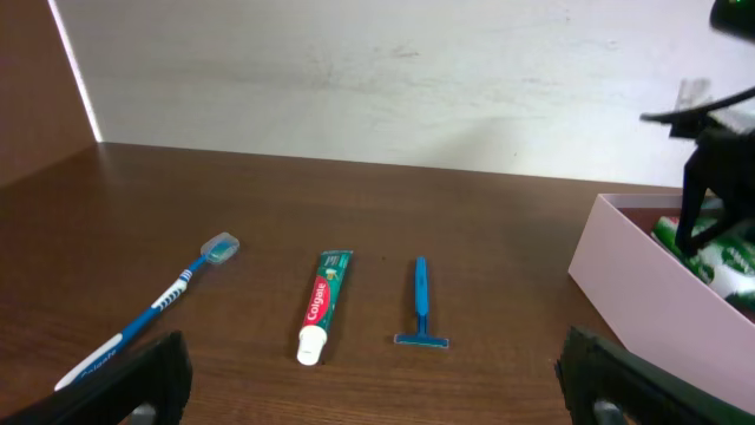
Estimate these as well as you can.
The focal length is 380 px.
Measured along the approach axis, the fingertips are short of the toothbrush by 0.17 meters.
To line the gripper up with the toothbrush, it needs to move 0.19 meters to the left.
